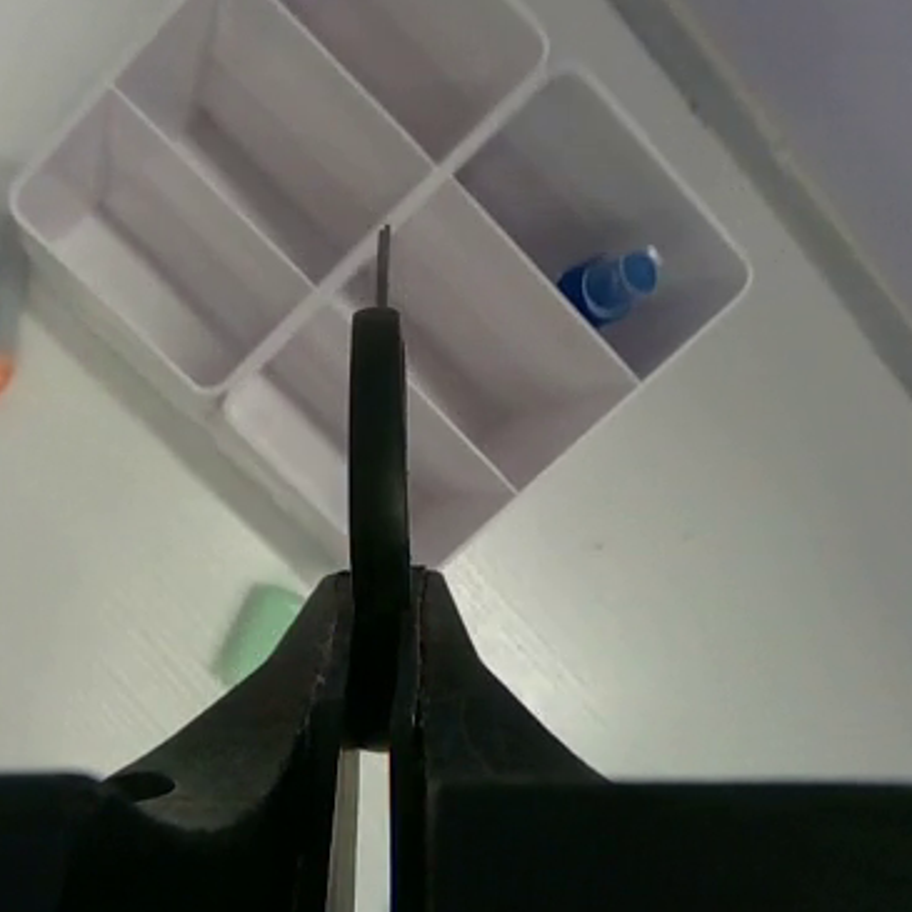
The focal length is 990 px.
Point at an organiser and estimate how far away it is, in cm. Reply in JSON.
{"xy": [348, 81], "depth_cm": 31.0}
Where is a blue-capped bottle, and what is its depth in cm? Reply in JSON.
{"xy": [603, 286], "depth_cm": 32.1}
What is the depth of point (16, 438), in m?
0.374
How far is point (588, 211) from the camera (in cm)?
34.9
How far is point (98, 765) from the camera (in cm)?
37.1
